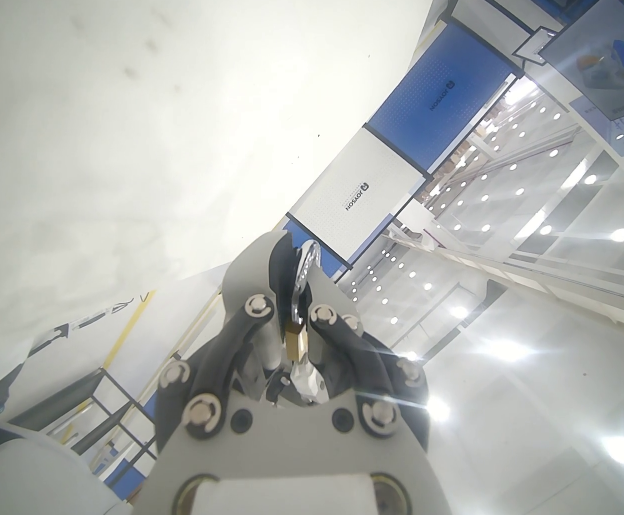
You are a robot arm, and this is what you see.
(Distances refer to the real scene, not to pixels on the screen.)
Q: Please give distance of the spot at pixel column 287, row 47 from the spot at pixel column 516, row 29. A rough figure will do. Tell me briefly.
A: That's roughly 3.5 m.
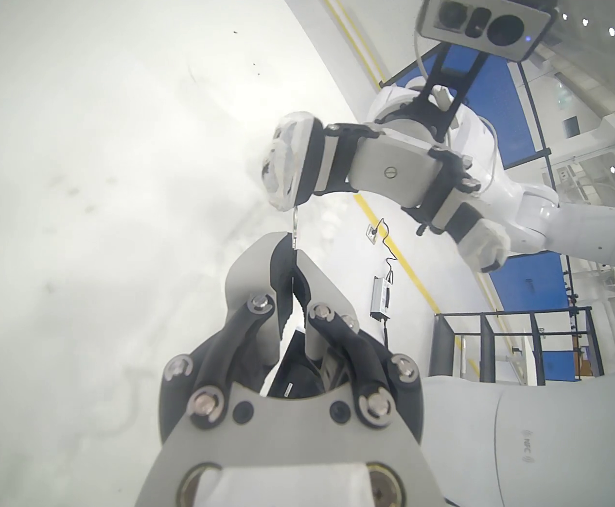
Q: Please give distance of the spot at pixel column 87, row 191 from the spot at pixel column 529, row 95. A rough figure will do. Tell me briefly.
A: That's roughly 3.3 m.
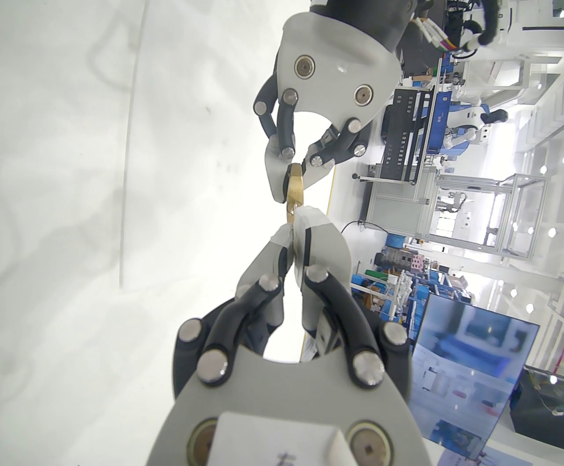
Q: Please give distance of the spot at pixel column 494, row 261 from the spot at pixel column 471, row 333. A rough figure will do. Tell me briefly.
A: That's roughly 5.2 m.
